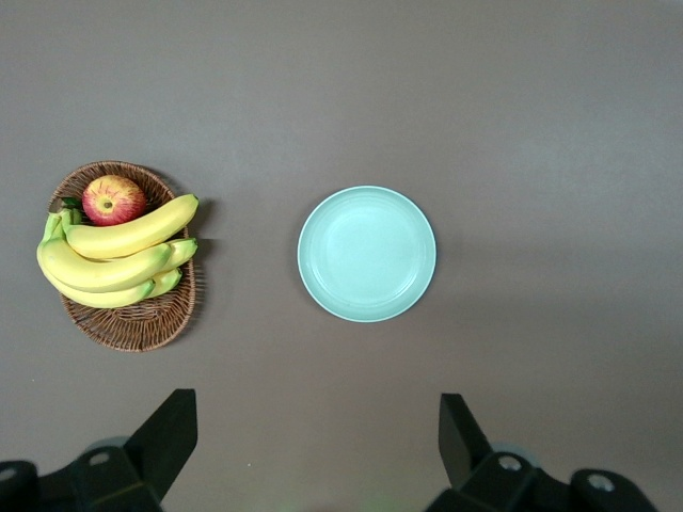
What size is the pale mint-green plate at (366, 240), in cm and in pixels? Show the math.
Real span: about 19.8 cm
Opposite edges: (298, 253), (435, 253)
Span in pixels = 435 - 298 = 137 px
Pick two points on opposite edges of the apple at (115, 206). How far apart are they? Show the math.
Real span: about 6.5 cm
Opposite edges: (106, 175), (120, 223)
Span in pixels = sqrt((120 - 106)^2 + (223 - 175)^2) = 50 px
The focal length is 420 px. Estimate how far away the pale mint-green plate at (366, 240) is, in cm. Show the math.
Distance = focal length * real span / span in pixels = 420 * 19.8 / 137 = 60.7 cm
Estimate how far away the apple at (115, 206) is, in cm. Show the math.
Distance = focal length * real span / span in pixels = 420 * 6.5 / 50 = 54.6 cm
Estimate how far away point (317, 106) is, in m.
0.59
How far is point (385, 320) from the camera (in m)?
0.64
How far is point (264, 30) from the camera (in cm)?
57.1
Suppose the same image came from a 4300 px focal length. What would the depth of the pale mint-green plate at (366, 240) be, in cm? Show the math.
Distance = focal length * real span / span in pixels = 4300 * 19.8 / 137 = 621.5 cm
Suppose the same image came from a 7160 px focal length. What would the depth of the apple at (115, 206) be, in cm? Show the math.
Distance = focal length * real span / span in pixels = 7160 * 6.5 / 50 = 930.8 cm
